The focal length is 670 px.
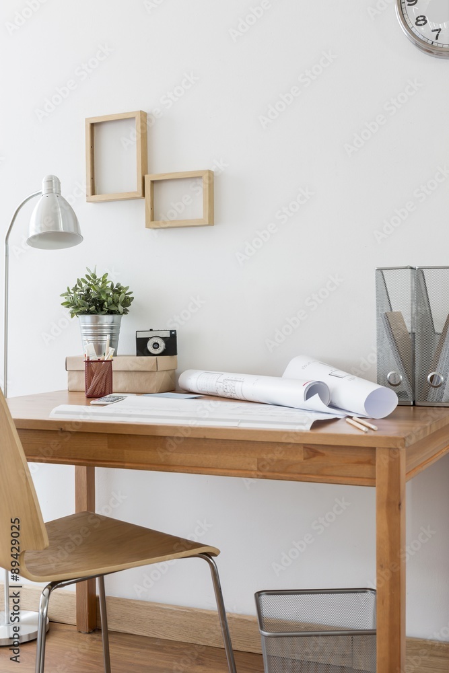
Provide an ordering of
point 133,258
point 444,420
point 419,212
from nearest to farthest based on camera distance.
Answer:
point 444,420, point 419,212, point 133,258

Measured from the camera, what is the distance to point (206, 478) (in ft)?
6.54

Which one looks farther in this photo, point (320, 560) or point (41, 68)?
point (41, 68)

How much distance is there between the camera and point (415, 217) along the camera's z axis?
174 cm

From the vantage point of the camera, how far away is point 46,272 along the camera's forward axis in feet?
7.23

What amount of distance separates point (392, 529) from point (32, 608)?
1518 mm

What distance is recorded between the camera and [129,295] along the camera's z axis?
6.85 feet

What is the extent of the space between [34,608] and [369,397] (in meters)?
1.45

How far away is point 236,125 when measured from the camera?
6.34ft

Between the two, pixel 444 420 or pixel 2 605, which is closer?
pixel 444 420

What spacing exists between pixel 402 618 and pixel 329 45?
4.72 ft

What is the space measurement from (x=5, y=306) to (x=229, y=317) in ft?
2.21

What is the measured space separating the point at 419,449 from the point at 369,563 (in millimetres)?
668

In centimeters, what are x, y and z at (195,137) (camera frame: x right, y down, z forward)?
(-9, -59, 198)

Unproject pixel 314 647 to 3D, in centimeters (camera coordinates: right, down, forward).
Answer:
(22, 74, 161)

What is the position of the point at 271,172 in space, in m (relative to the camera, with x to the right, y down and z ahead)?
(0.13, -0.46, 1.89)

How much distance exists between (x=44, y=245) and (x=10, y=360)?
544 millimetres

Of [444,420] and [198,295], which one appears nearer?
[444,420]

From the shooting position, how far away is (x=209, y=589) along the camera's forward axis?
6.49 feet

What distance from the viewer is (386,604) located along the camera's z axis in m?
1.13

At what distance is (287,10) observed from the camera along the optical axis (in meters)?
1.87

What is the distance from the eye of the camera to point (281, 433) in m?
1.22

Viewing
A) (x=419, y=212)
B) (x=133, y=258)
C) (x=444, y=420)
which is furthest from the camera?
(x=133, y=258)
